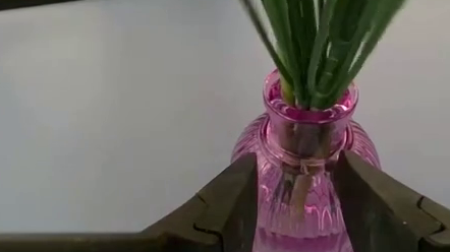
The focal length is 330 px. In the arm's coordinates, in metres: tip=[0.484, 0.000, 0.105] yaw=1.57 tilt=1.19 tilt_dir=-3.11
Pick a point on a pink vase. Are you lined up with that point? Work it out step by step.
Pink vase: at (300, 223)
Going straight down, the gripper lands at: (299, 167)
Gap right in the image ~ 0.001 m
Gap up in the image ~ -0.005 m
Image right, in the arm's axes = (cos(yaw), sin(yaw)) = (cos(1.57), sin(1.57)) = (0.001, 1.000)
Image up, in the arm's axes = (-sin(yaw), cos(yaw)) = (-1.000, 0.001)
Move = gap right * image right + gap up * image up = 0.001 * (0.001, 1.000) + (-0.005) * (-1.000, 0.001) = (0.005, 0.001) m
New position = tip + move = (0.484, 0.000) + (0.005, 0.001) = (0.489, 0.001) m
Length of the move = sqrt(0.005**2 + 0.001**2) = 0.005 m
Lined up (within 0.02 m)? 0.005 < 0.02, so yes
